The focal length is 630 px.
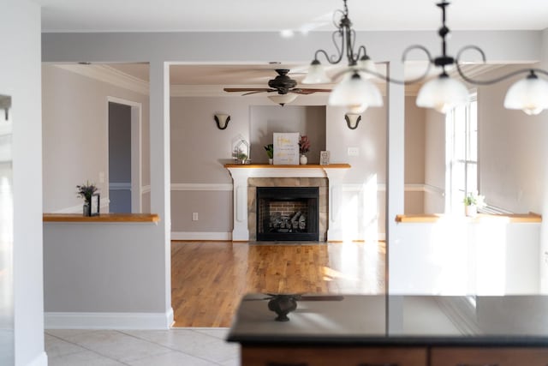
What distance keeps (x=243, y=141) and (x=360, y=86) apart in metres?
7.31

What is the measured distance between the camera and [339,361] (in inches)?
90.8

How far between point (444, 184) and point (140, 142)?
4061mm

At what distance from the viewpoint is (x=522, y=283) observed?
16.3ft

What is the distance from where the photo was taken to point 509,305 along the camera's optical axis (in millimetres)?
2715

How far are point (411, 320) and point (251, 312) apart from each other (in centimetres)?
64

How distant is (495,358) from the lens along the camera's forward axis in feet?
7.50

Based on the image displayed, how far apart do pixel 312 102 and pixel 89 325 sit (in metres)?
5.51

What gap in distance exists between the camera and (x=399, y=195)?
4977 millimetres

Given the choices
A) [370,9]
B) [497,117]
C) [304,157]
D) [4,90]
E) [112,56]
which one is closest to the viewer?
[4,90]

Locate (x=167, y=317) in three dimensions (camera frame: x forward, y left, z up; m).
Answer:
(5.07, 0.85, -1.08)

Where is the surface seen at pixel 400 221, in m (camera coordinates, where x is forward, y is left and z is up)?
(4.93, -0.98, -0.30)

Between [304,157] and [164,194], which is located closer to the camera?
[164,194]

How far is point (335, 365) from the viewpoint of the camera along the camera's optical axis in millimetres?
2311

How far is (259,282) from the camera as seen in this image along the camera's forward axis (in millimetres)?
6844

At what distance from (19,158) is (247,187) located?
589cm

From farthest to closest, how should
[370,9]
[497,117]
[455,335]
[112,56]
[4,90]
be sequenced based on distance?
[497,117] > [112,56] > [370,9] > [4,90] > [455,335]

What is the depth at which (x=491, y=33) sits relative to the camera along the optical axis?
4.90 m

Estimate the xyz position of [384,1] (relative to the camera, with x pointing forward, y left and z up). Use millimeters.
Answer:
(3957, -688, 1135)

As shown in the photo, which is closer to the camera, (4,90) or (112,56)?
(4,90)

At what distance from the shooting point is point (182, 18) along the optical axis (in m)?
4.50

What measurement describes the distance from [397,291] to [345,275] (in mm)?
2253

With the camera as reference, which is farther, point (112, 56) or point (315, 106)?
point (315, 106)
